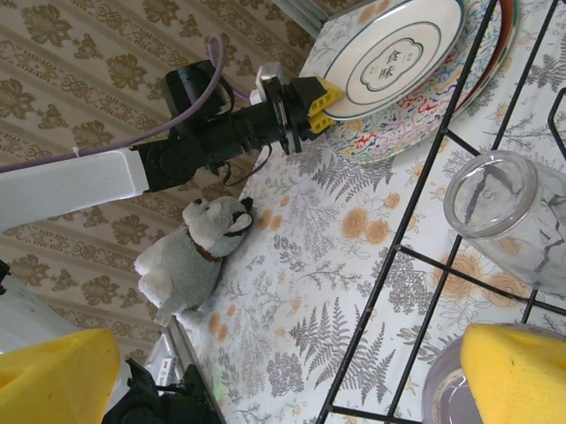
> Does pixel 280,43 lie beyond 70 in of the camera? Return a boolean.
false
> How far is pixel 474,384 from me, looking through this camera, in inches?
3.5 in
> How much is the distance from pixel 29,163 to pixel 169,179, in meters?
0.140 m
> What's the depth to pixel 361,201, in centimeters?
43.2 cm
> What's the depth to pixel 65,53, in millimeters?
604 mm
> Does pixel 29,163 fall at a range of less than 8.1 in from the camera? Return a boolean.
false
